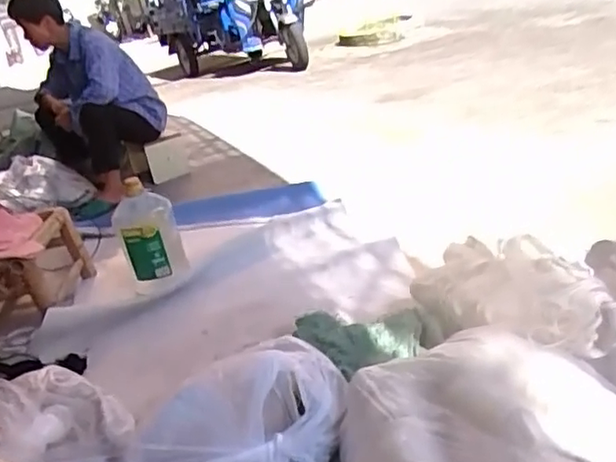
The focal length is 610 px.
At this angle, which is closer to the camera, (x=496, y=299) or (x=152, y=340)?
(x=496, y=299)

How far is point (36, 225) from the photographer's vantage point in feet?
6.137

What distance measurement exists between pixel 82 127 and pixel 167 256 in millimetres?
1020

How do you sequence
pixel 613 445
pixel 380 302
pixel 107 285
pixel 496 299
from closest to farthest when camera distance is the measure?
pixel 613 445, pixel 496 299, pixel 380 302, pixel 107 285

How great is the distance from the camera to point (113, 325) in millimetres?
1623

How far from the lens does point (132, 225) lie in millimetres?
1718

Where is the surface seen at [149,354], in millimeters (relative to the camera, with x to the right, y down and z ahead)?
(-400, 313, 1543)

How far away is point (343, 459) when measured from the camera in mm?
939

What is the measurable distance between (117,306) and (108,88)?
1158mm

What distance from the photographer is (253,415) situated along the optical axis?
0.884 metres

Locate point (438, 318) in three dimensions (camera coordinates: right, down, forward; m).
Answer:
(0.281, 0.188, 1.312)

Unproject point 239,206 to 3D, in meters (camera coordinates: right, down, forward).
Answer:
(-0.260, -0.094, 2.312)

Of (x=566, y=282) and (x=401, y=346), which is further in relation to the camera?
(x=401, y=346)

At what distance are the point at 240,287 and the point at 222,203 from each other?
2.306 ft

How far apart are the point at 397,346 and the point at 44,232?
47.02 inches

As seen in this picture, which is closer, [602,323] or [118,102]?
[602,323]

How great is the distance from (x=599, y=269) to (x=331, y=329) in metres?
0.544

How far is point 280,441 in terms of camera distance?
910mm

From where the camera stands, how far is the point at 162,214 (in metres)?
1.707

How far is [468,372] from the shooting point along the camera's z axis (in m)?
0.927

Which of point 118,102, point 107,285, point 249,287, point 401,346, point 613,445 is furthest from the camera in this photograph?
point 118,102

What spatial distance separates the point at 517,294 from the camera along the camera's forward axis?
1.026m

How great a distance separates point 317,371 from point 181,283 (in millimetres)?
915
